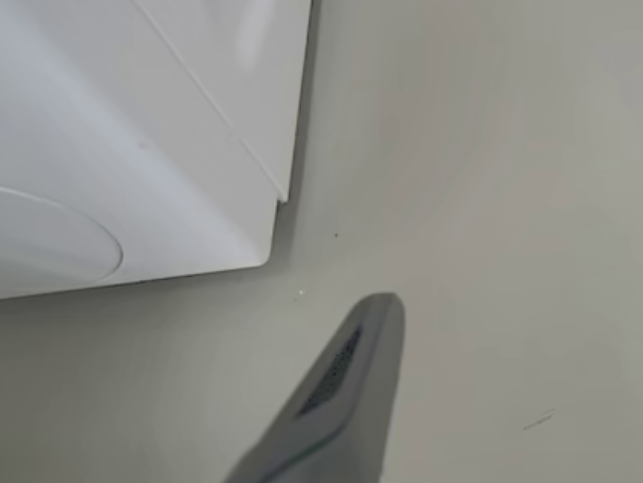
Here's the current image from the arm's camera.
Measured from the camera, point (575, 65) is 38.6 centimetres away.
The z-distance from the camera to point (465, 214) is 37.2 centimetres.
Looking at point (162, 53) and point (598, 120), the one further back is point (598, 120).
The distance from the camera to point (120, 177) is 31.9 centimetres.
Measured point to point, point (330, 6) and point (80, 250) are 21.2 centimetres apart.
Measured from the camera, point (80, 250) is 37.8 centimetres away.
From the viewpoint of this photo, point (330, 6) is 47.6 centimetres away.
